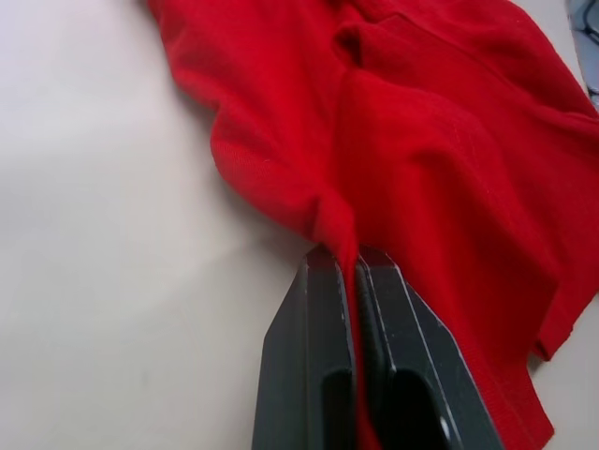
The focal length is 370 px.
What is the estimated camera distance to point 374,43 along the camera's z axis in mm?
148

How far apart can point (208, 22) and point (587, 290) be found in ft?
0.51

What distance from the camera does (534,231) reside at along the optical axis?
0.12 meters

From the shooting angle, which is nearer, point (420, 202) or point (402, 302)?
point (402, 302)

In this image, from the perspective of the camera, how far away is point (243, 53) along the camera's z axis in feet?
0.39

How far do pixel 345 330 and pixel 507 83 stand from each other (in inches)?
6.12

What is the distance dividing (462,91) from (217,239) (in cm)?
12.0

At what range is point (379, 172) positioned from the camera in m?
0.10

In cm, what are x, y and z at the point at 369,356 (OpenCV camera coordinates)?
(1.2, 2.2, 6.2)

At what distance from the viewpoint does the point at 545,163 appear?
14.3 cm

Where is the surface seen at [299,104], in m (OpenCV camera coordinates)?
(0.000, -0.040, 0.123)

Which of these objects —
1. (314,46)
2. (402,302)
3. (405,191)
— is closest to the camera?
(402,302)

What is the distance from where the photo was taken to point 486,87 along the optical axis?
159 mm

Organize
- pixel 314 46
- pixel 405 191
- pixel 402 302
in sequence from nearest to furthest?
1. pixel 402 302
2. pixel 405 191
3. pixel 314 46

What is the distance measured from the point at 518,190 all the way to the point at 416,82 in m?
0.06

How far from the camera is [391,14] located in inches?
6.44

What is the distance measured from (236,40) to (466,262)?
0.10m

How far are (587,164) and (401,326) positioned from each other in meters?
0.14

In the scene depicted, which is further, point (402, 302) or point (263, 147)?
point (263, 147)

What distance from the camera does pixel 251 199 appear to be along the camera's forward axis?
0.317 feet

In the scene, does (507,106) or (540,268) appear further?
(507,106)

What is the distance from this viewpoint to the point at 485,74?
16.2 centimetres

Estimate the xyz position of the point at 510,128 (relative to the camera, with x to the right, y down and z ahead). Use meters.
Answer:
(0.087, -0.039, 0.150)
